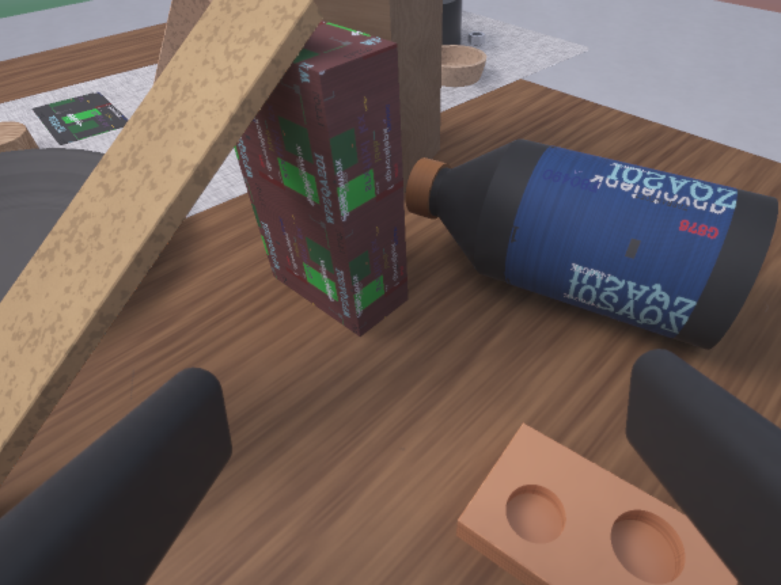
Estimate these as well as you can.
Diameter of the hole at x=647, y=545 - 0.02 metres
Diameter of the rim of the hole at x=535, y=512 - 0.02 metres
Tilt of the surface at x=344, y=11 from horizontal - 90°
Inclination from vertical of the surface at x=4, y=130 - 90°
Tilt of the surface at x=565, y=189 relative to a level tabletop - 29°
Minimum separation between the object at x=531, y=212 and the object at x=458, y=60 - 0.21 metres
